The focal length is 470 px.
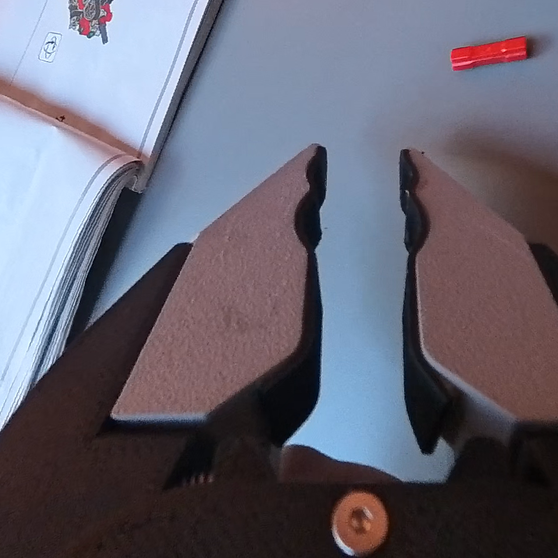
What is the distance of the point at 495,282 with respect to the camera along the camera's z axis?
3.19 inches

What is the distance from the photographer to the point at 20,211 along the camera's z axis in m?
0.241

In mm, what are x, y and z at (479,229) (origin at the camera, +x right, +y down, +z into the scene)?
(42, -10, 92)

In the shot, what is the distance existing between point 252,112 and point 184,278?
0.402ft

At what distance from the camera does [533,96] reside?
131 millimetres

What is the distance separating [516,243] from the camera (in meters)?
0.087

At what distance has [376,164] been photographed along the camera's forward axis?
160 mm

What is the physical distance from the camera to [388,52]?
0.160 m

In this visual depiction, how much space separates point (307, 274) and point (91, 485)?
0.043 meters

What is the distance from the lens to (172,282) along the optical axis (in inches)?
3.61

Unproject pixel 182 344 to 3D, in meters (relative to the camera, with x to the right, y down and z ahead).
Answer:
(-0.014, 0.009, 0.081)

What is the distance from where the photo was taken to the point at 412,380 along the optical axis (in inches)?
3.01

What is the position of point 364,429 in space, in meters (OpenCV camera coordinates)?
(0.029, 0.047, 0.159)

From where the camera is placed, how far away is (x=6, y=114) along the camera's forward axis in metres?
0.243
